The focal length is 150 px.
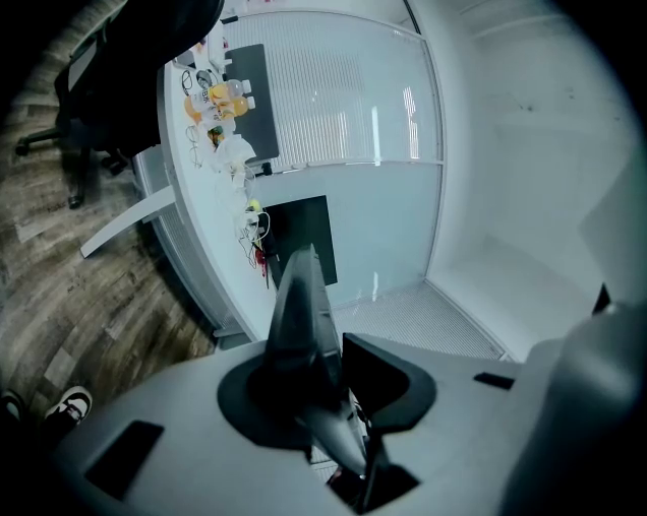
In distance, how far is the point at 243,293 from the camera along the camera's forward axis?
22.25 inches

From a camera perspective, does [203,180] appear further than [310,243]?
No

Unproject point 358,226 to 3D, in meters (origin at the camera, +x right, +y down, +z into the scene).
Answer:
(0.276, -0.253, 1.178)

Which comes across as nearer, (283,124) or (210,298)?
(283,124)

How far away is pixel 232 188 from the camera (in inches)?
24.48

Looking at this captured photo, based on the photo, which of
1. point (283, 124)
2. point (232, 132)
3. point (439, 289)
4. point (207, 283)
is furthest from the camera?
point (439, 289)

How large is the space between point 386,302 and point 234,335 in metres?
1.585

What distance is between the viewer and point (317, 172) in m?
0.918

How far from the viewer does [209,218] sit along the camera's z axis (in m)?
0.397

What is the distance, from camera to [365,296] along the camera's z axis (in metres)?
1.582

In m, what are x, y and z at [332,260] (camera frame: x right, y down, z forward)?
(0.059, 0.017, 1.047)

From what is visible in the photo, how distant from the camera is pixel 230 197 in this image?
58.8 cm

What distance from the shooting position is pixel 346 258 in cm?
129.3

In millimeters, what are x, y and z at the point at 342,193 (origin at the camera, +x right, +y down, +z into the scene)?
(132, -453, 1026)

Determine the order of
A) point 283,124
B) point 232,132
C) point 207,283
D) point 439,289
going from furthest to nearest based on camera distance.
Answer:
point 439,289
point 207,283
point 283,124
point 232,132

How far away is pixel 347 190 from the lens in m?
1.023

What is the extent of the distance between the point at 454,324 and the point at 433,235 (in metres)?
0.947

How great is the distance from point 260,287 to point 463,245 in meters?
2.394

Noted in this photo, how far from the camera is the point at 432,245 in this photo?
1.507 metres

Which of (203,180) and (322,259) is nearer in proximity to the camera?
(203,180)

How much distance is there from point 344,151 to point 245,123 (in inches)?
24.53

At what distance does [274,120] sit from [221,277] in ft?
2.885

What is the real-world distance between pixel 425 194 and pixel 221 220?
154.1 cm
